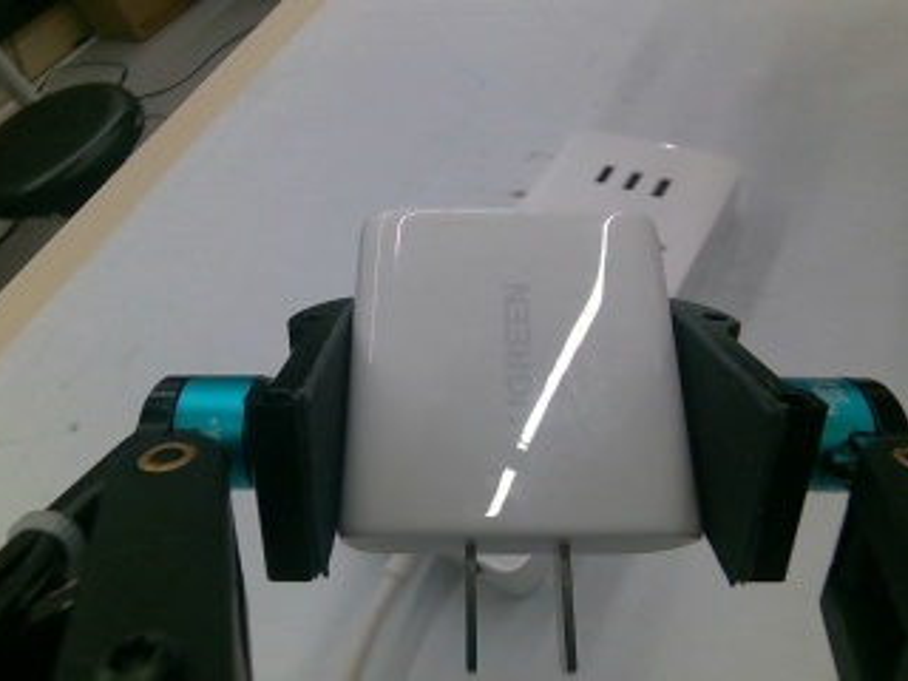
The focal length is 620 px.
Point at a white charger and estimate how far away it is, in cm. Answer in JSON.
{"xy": [520, 446], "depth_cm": 7.6}
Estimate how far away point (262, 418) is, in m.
0.067
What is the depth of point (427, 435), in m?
0.076
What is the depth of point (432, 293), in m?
0.085
